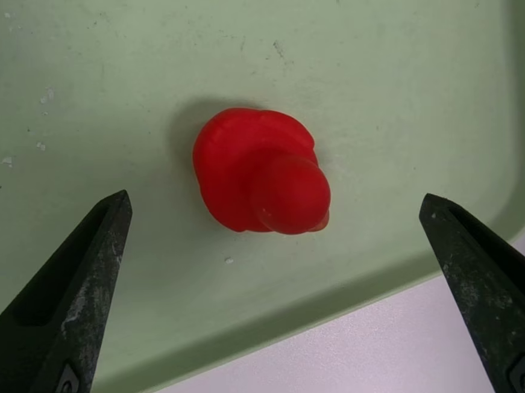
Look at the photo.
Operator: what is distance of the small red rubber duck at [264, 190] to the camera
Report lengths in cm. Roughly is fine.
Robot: About 12 centimetres.
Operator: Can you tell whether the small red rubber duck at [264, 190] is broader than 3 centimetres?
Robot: yes
